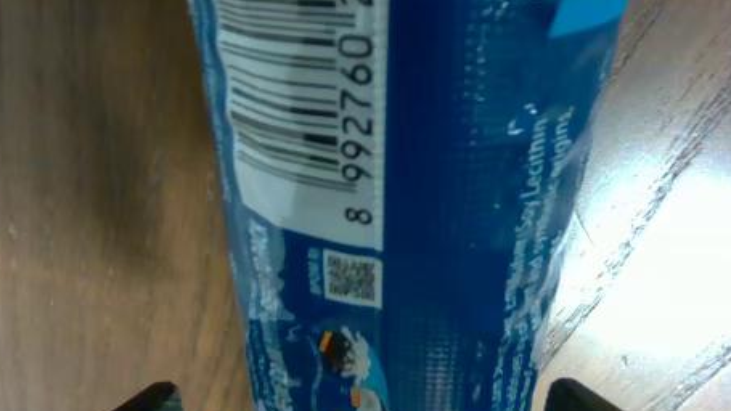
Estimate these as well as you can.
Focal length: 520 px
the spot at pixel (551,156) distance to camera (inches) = 1.8
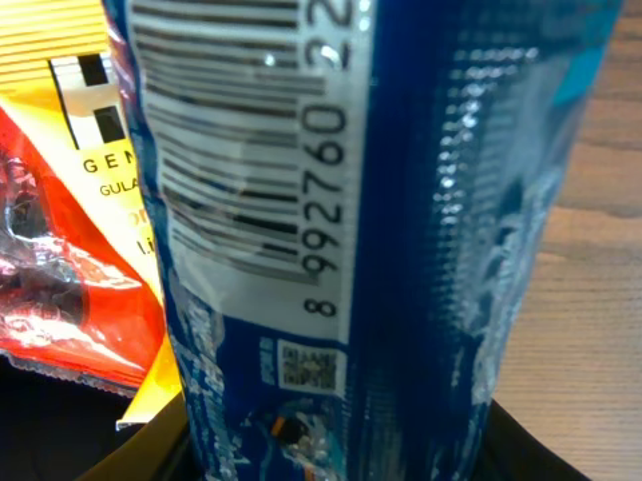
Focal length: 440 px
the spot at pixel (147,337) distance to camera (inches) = 5.7
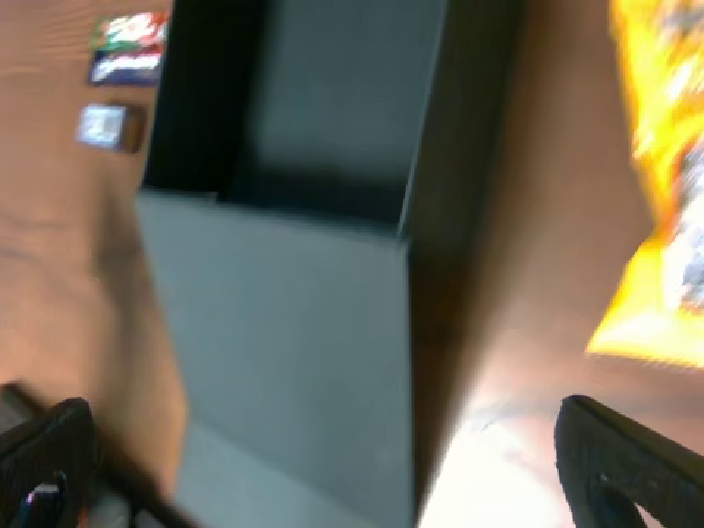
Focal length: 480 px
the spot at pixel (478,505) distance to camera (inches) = 10.0
